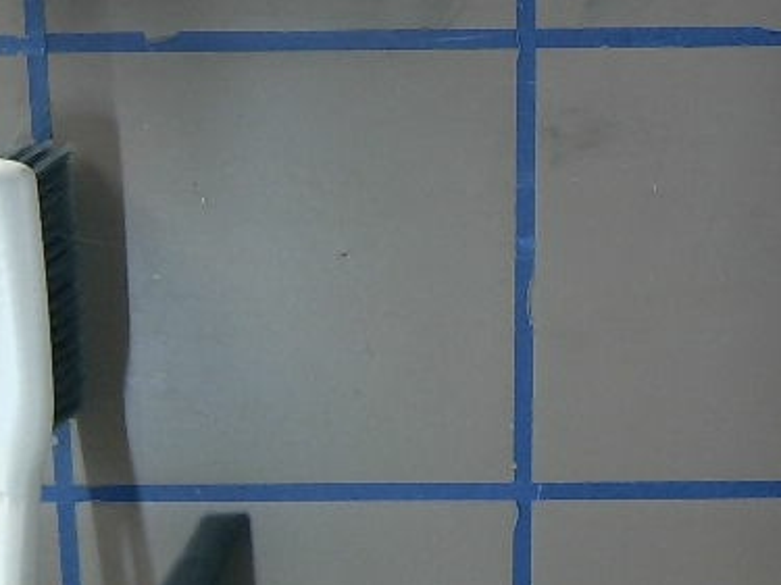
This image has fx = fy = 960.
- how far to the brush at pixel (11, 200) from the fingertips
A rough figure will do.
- Around 36 centimetres
